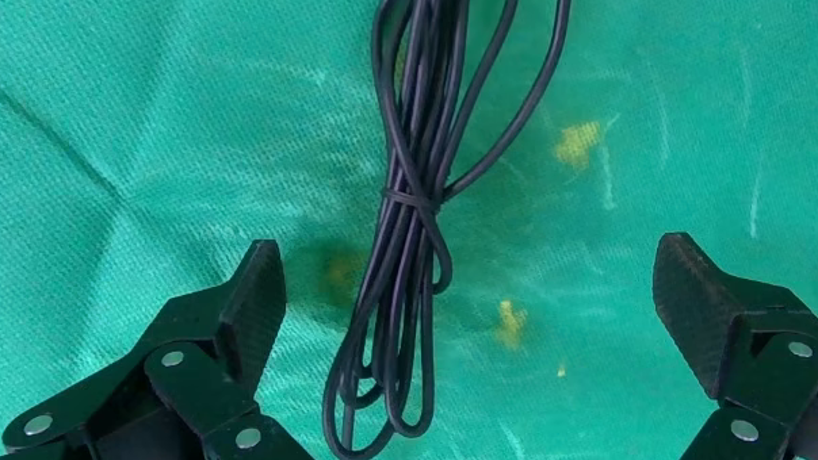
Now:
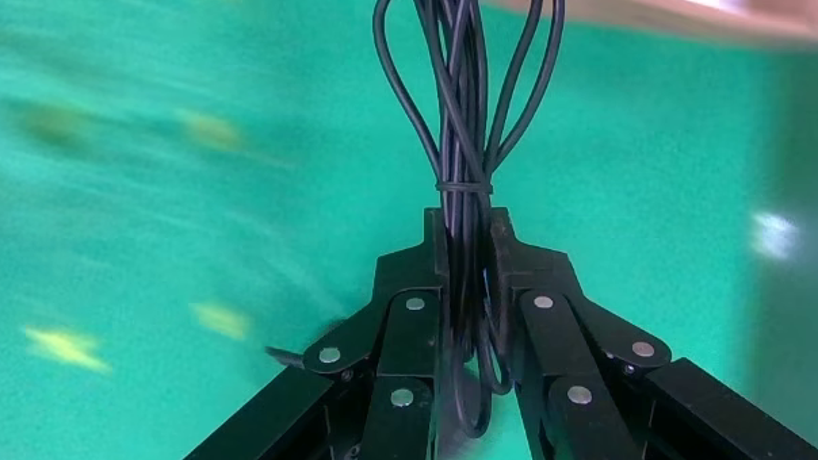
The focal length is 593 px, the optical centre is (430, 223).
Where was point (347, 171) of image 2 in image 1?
[677, 399]
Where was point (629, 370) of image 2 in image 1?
on the gripper
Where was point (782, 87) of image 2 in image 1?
out of view
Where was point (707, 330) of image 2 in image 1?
out of view
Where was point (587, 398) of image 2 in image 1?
on the gripper
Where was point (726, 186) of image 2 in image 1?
out of view
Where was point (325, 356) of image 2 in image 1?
on the gripper
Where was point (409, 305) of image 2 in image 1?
on the gripper
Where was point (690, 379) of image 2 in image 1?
on the gripper
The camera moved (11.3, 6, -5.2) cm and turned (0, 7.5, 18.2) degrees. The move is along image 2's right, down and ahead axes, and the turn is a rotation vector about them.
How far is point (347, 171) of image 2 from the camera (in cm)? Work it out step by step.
In image 1: (677, 399)
Lens distortion: small
Without the rotation = (677, 399) rotated by (0, -7.5, -18.2) degrees = (631, 321)
Shift in x = 631 - 347 = 284 px
Pixels from centre = 631 - 430 = 201 px
Depth = (focal length * move right - pixels from centre * move ahead) / shift = (593 * 11.3 - 201 * (-5.2)) / 284 = (6700.9 - (-1045.2)) / 284 = 7746.1 / 284 = 27.3 cm
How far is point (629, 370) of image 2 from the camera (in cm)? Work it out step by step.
In image 1: it moves with the camera, so can't triangulate
Depth by eye: about 9.8 cm
